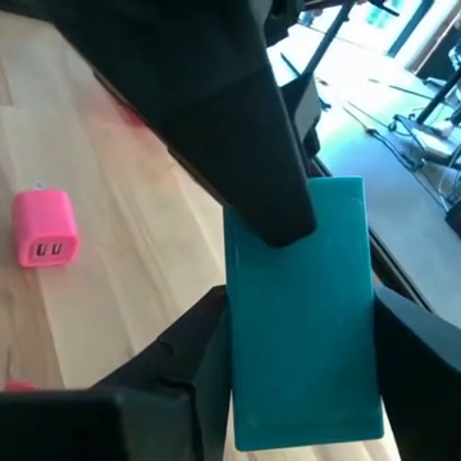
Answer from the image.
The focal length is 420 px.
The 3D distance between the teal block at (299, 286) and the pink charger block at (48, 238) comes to 21.3 cm.
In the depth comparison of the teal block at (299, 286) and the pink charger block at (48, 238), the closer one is the teal block.
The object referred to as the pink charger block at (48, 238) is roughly 4.9 cm long.
